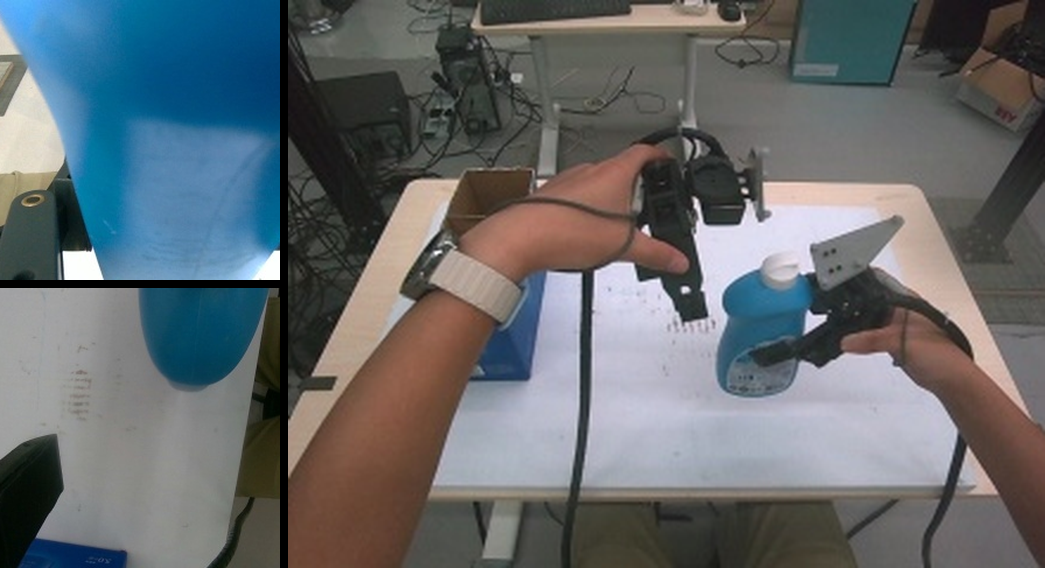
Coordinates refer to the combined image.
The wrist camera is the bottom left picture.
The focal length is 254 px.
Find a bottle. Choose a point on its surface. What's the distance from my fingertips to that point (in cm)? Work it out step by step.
Where the fingertips would meet: pixel (170, 445), depth ≈ 11.4 cm
Bottle: pixel (201, 335), depth ≈ 10.3 cm
Ahead = object depth − fingertip depth = 10.3 − 11.4 = -1.1 cm
Right of the fingertips ≈ 1.2 cm
Down from the fingertips ≈ -4.5 cm
Total distance = √(ahead² + right² + down²) = √((-1.1)² + 1.2² + (-4.5)²) = 4.8 cm
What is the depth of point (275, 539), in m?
1.027
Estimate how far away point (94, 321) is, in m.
0.351
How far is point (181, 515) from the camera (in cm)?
36.8
